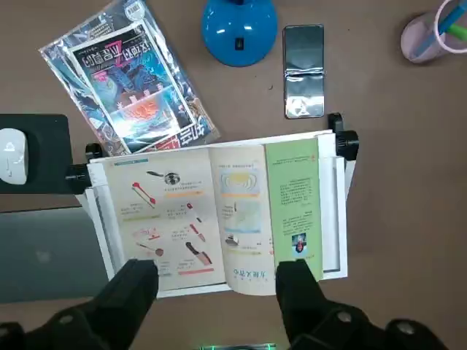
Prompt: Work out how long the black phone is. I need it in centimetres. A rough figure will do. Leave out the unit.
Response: 17

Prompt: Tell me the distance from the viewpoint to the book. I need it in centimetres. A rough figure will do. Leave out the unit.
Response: 45

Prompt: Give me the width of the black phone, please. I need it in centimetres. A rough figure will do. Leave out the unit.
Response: 8

